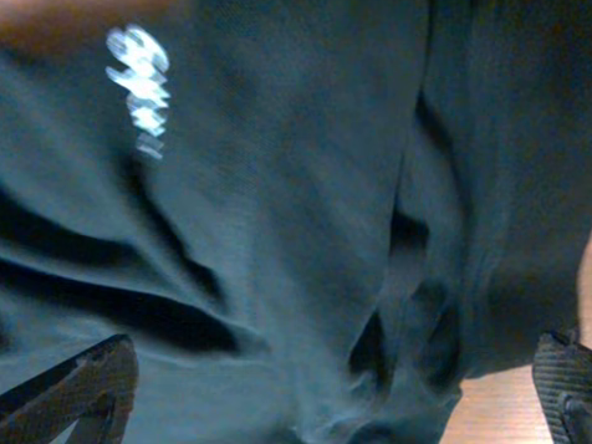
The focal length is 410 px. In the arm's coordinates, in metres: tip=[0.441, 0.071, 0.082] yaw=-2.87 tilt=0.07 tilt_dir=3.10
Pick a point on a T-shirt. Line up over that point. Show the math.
T-shirt: pixel (152, 169)
Spot straight below the gripper: (319, 215)
Gap right in the image ≈ -0.063 m
Gap up in the image ≈ 0.022 m
Image right, in the arm's axes = (cos(yaw), sin(yaw)) = (cos(-2.87), sin(-2.87)) = (-0.963, -0.268)
Image up, in the arm's axes = (-sin(yaw), cos(yaw)) = (0.268, -0.963)
Move = gap right × image right + gap up × image up = -0.063 × (-0.963, -0.268) + 0.022 × (0.268, -0.963) = (0.067, -0.004) m
Target = tip + move = (0.441, 0.071) + (0.067, -0.004) = (0.508, 0.067) m
Distance to move = √(0.067² + (-0.004)²) = 0.067 m
Already lined up (within 0.02 m)? 0.067 ≥ 0.02, so no
